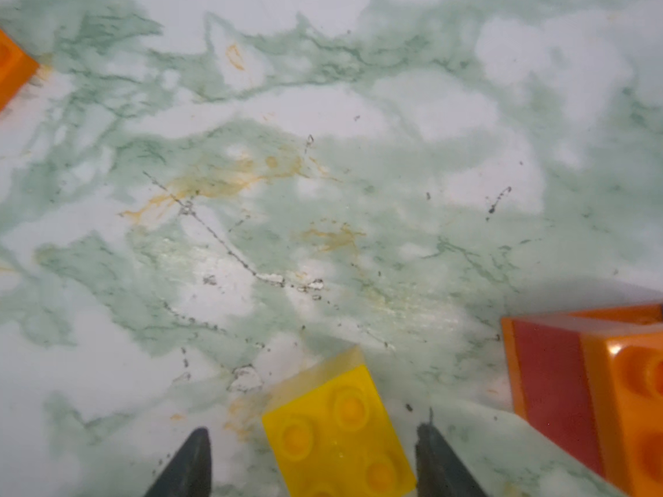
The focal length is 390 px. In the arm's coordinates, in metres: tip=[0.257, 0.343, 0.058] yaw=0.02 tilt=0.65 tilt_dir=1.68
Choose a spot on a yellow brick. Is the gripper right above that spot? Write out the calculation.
Yellow brick: at (329, 428)
Spot straight below the gripper: (323, 437)
Error right in the image ≈ 0.001 m
Error up in the image ≈ 0.002 m
Image right, in the arm's axes = (cos(yaw), sin(yaw)) = (cos(0.02), sin(0.02)) = (1.000, 0.020)
Image up, in the arm's axes = (-sin(yaw), cos(yaw)) = (-0.020, 1.000)
Move = error right × image right + error up × image up = 0.001 × (1.000, 0.020) + 0.002 × (-0.020, 1.000) = (0.001, 0.002) m
Target = tip + move = (0.257, 0.343) + (0.001, 0.002) = (0.258, 0.345) m
Distance to move = √(0.001² + 0.002²) = 0.002 m
Lined up (within 0.02 m)? 0.002 < 0.02, so yes
